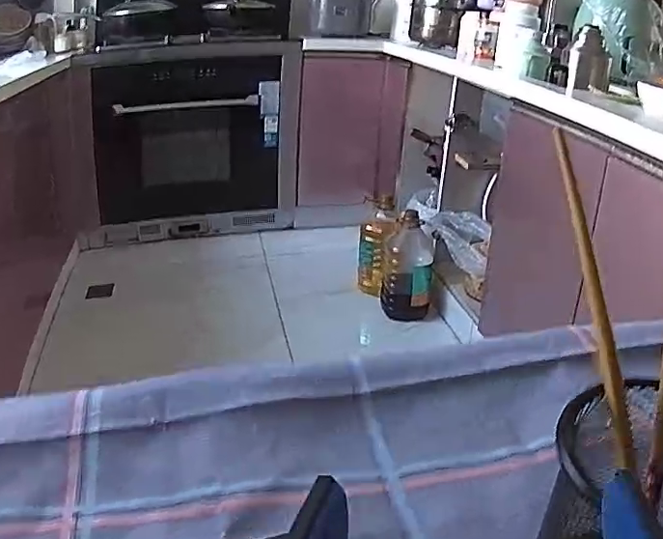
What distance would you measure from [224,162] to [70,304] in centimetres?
82.2

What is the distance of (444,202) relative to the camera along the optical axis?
6.041 ft

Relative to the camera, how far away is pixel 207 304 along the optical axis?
1960 mm

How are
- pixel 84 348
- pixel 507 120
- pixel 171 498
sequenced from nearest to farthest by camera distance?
1. pixel 171 498
2. pixel 507 120
3. pixel 84 348

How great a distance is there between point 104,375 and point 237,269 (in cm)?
73.7

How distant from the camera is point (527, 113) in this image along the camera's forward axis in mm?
1288

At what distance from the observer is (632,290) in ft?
3.060

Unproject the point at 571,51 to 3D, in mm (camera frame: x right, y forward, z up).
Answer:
(550, 1286, 542)

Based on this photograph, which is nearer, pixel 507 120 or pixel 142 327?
pixel 507 120

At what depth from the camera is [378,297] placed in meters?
2.013

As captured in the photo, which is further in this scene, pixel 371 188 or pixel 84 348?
pixel 371 188

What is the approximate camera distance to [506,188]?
55.86 inches

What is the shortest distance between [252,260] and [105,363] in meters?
0.788

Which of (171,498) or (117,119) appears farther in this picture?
(117,119)

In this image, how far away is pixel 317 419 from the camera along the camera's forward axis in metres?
0.309

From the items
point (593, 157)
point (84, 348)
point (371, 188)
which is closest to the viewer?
point (593, 157)

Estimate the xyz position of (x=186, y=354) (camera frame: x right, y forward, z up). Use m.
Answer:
(-0.431, 1.700, -0.238)

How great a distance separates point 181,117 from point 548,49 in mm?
1421

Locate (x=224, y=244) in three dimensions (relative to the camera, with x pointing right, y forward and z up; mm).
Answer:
(-441, 2409, 105)

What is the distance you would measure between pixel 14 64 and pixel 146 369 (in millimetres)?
1200

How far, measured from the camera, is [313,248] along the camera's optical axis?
7.806 ft

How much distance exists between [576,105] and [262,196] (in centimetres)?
159.1

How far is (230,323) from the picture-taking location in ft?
6.133
